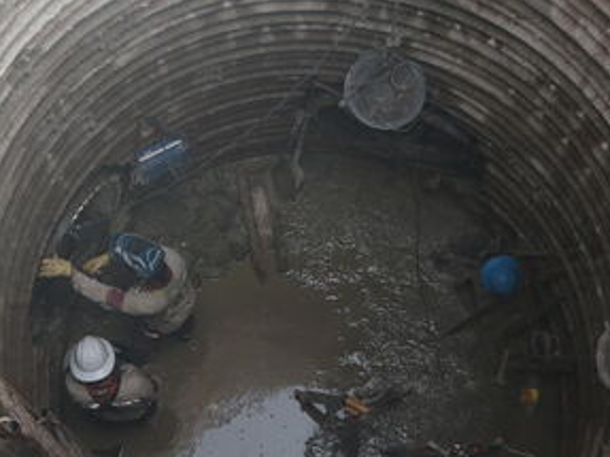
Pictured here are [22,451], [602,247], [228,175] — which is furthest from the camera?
[228,175]

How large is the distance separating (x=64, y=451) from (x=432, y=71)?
6126 mm

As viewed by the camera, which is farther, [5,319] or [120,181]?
[120,181]

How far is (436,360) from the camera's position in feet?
37.0

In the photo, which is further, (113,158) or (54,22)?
(113,158)

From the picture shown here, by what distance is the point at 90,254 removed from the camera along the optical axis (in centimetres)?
1123

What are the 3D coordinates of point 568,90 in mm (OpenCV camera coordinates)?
(2926, -1531, 9746)

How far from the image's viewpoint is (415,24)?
10.6m

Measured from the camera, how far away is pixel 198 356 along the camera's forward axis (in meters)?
11.3

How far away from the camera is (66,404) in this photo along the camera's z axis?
10781 millimetres

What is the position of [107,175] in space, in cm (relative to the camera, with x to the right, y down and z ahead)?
(-246, -66, 1134)

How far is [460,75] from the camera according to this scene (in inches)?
425

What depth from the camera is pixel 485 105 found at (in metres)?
10.9

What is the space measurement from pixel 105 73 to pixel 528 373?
6.28 m

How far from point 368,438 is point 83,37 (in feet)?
18.4

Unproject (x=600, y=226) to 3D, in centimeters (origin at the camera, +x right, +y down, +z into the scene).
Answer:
(339, -3, 999)

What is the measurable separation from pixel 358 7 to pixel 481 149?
8.04 feet

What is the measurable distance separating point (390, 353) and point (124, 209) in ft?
12.9

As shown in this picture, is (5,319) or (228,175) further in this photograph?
(228,175)

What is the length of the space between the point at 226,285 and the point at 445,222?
3144mm

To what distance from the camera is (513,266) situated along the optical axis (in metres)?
11.1

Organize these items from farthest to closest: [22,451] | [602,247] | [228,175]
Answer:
[228,175] > [602,247] > [22,451]

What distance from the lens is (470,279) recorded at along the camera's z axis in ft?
38.1
